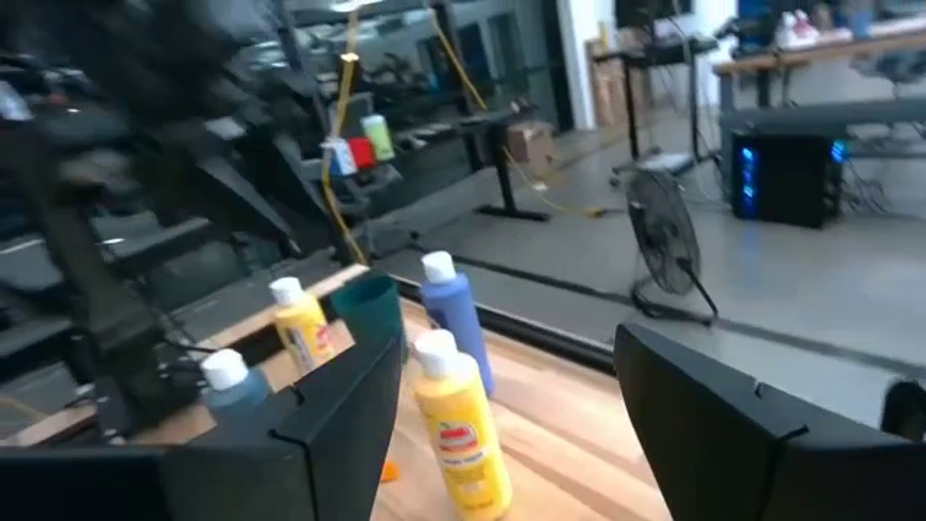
to line up with the gripper, the white cap at 223,366 should go in the frame to the right.
compared to the bottle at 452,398, the white cap at 223,366 is more to the left in this shot.
